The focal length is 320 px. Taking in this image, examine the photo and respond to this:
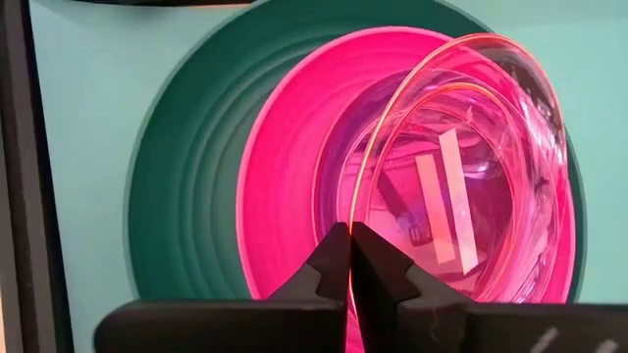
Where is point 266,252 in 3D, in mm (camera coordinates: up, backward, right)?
(-34, -151, -24)

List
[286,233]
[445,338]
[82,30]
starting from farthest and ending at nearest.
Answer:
[82,30]
[286,233]
[445,338]

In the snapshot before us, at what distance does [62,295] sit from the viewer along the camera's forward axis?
166 millimetres

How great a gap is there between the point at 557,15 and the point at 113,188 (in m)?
0.345

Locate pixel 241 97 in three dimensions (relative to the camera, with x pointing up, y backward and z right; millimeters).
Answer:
(50, -191, -45)

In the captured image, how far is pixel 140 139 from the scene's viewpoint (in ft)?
0.547

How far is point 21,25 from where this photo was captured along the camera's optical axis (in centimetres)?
17.3

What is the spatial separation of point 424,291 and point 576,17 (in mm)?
313

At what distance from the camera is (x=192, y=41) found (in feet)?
0.634

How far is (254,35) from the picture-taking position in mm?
185

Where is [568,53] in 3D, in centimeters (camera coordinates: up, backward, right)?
(10.1, -25.0, 20.1)

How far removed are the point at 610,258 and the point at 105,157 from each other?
1.153 ft

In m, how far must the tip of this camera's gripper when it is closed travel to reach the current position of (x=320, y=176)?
0.064

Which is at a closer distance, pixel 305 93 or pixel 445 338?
pixel 445 338

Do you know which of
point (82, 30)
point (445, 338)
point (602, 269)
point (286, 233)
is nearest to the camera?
point (445, 338)

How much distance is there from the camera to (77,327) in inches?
6.50

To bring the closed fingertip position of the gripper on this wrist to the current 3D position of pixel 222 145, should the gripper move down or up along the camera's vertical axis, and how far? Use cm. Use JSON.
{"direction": "up", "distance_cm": 3.9}

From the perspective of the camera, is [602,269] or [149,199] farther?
[602,269]

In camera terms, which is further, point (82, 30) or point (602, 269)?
point (602, 269)

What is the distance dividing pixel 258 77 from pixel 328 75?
4.5 centimetres

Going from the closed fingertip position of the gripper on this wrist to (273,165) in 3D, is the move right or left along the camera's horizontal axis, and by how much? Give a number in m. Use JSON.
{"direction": "left", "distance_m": 0.032}

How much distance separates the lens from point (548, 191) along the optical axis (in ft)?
0.595

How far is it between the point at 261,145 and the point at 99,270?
0.367ft

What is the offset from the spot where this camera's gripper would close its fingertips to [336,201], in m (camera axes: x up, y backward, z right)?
(0.008, -0.059, 0.000)

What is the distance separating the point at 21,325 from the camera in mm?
162

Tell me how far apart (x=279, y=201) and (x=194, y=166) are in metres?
0.058

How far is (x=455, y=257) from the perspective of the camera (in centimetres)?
16.9
